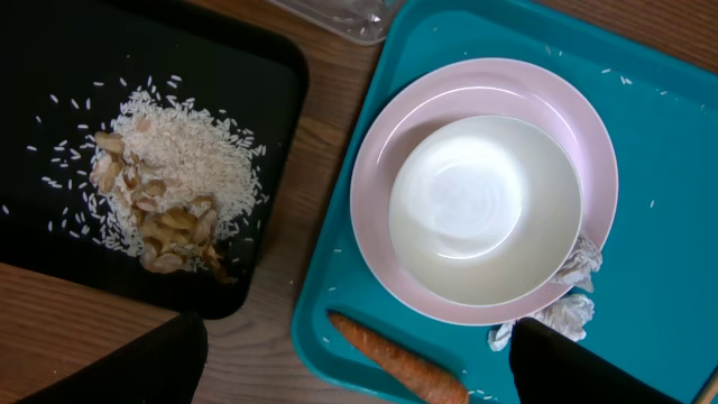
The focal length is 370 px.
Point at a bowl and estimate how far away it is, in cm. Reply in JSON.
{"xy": [485, 200], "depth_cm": 26.5}
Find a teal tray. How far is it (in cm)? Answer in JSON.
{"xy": [652, 329], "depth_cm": 29.3}
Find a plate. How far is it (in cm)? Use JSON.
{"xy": [491, 85], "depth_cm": 24.6}
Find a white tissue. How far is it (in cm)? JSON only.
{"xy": [567, 314], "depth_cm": 25.8}
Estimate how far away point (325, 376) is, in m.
0.274
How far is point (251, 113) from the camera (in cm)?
25.5
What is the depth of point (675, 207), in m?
0.275
